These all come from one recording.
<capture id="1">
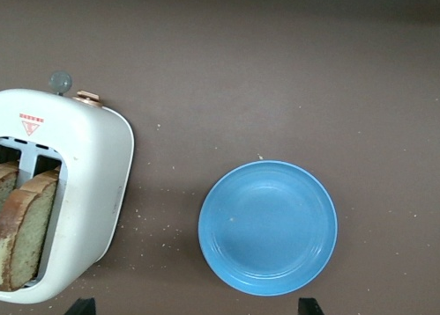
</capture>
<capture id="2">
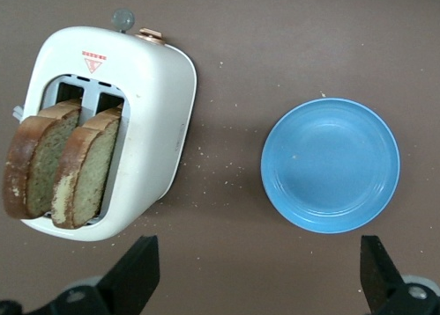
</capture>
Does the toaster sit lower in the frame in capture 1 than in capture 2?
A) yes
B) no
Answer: A
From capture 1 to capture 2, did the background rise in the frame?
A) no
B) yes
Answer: B
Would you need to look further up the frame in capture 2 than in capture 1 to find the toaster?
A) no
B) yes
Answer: B
